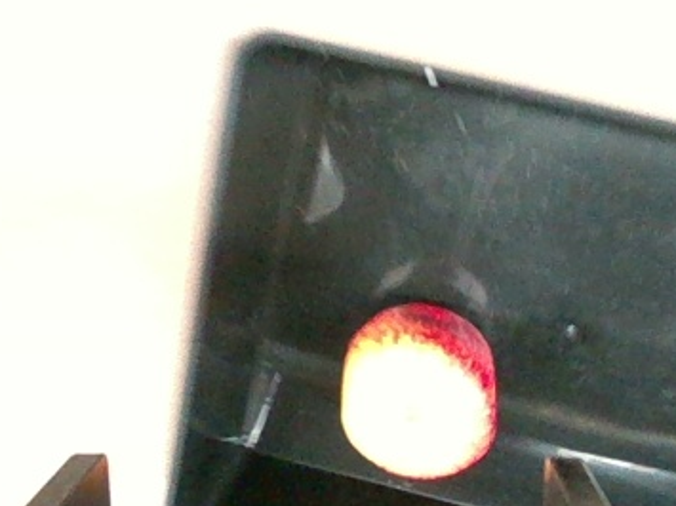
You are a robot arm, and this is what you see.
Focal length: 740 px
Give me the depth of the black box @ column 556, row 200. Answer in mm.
Around 344 mm.

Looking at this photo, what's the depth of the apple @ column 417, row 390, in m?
Its depth is about 0.307 m.

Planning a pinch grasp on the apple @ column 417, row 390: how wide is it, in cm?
Maybe 6.8 cm.

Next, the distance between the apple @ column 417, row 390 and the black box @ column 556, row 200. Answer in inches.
About 4.4 in, straight-line.

